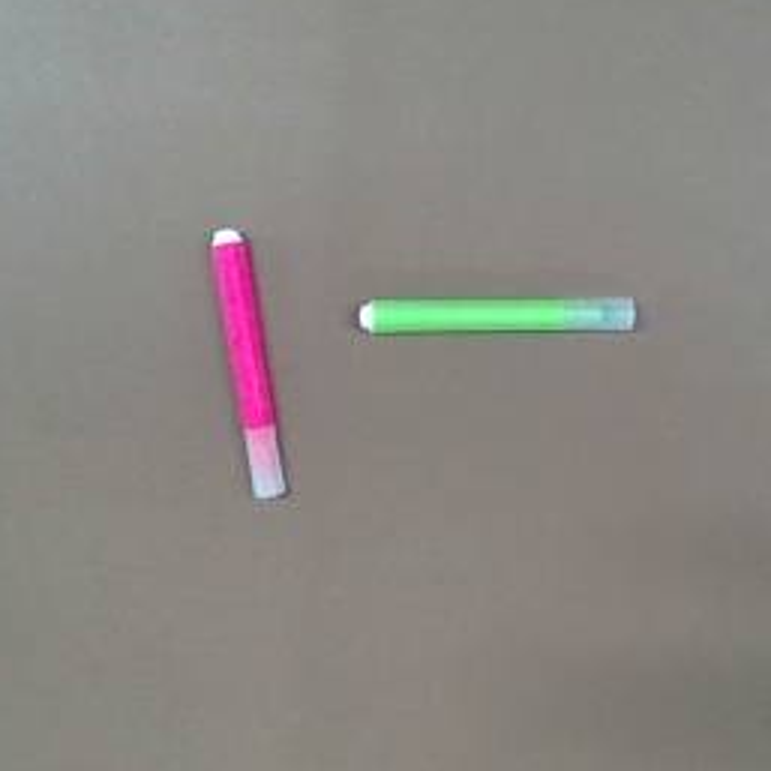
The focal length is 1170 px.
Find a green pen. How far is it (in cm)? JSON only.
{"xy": [592, 313], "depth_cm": 56.6}
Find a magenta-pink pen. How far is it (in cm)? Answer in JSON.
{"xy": [226, 247], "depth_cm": 55.9}
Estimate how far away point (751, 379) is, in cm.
57.4
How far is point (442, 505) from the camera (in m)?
0.591
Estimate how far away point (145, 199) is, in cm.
56.6
